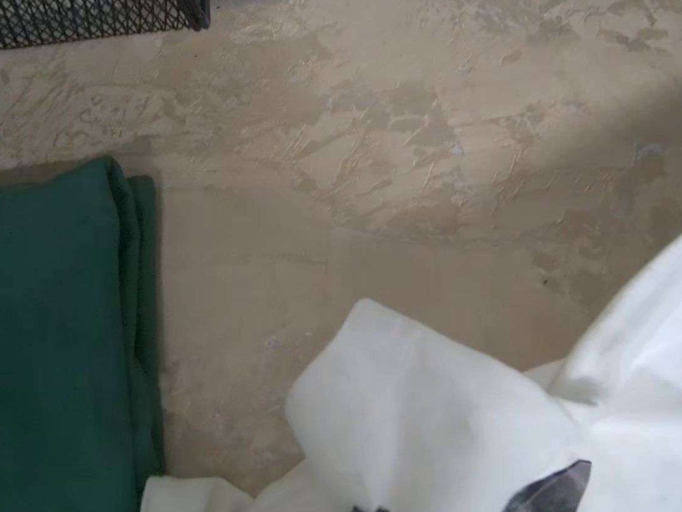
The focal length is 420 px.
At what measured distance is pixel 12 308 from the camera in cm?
21.7

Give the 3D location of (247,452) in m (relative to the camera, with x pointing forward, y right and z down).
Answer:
(0.209, -0.047, 0.094)

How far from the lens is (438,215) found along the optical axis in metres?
0.239

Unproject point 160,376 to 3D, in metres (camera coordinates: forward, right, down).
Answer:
(0.226, -0.095, 0.061)

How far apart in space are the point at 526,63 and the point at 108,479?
1.027 feet

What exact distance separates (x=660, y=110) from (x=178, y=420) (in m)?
0.323

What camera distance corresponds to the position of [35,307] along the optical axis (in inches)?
8.49

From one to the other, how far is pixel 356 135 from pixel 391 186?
0.128 feet

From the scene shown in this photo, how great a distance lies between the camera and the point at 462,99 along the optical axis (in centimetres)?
26.3

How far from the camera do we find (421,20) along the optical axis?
28.6cm

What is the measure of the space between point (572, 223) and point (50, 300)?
27.7 cm

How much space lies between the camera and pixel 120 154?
0.276 m

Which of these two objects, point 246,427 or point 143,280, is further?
point 143,280

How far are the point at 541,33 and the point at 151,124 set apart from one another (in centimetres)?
25.6

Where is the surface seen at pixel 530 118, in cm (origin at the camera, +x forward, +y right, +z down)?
(25.3, 11.6, -7.8)

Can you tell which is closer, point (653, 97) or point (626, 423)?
point (626, 423)

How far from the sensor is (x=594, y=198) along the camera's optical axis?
0.232 meters

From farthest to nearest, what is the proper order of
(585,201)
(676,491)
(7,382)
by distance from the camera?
(585,201) > (7,382) > (676,491)

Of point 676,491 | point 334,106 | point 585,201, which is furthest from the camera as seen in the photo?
point 334,106

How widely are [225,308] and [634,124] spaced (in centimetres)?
26.1

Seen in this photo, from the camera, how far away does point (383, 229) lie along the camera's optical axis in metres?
0.240

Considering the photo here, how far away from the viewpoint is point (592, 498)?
177mm
